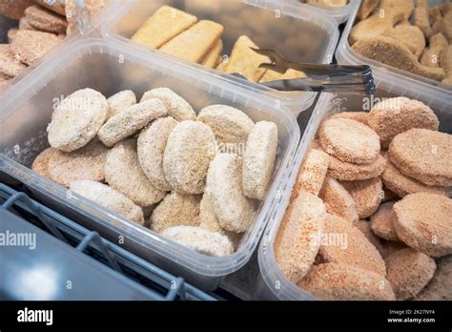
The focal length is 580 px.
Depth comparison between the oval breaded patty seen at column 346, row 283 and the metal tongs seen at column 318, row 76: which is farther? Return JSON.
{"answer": "metal tongs"}
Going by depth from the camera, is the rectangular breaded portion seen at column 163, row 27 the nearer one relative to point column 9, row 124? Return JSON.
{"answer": false}
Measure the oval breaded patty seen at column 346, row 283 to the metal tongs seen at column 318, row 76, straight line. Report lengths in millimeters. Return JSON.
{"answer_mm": 276}
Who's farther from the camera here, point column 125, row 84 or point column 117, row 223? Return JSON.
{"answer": "point column 125, row 84"}
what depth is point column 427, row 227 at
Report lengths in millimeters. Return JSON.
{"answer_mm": 642}
